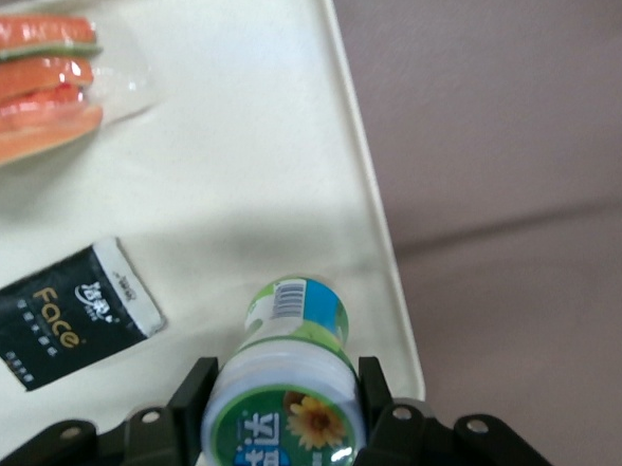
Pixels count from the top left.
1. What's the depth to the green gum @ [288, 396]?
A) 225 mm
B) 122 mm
B)
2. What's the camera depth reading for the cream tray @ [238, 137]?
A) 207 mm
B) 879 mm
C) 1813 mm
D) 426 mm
A)
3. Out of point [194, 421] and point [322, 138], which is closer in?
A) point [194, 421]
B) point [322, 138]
A)
